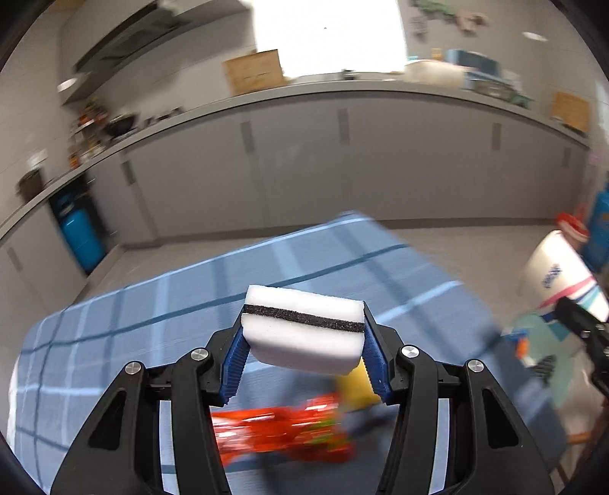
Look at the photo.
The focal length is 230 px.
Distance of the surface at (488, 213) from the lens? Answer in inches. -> 41.7 in
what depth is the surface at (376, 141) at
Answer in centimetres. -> 93.4 cm
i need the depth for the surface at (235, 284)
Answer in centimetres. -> 32.3 cm
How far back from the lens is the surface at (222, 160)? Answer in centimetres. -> 104.5 cm
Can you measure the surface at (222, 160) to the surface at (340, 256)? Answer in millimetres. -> 940 mm
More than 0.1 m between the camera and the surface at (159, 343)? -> yes
